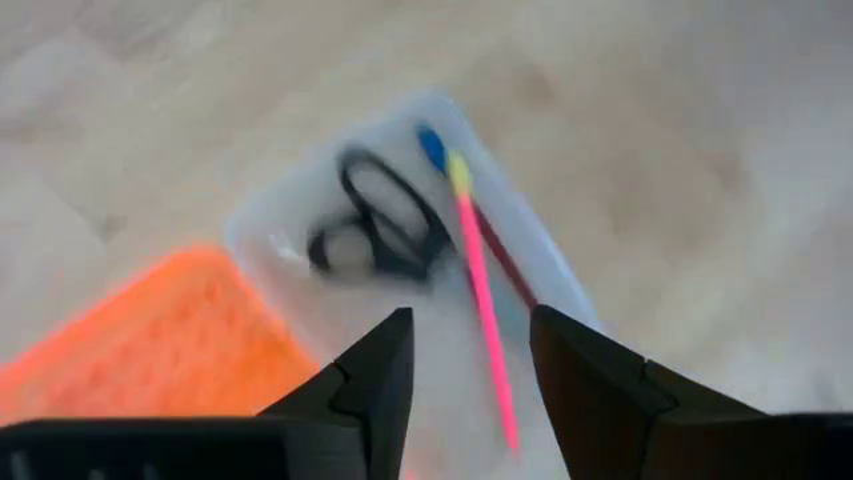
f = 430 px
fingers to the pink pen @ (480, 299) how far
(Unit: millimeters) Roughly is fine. 143
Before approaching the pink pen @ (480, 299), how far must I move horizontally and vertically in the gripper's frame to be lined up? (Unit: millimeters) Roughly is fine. right: 19 / down: 60
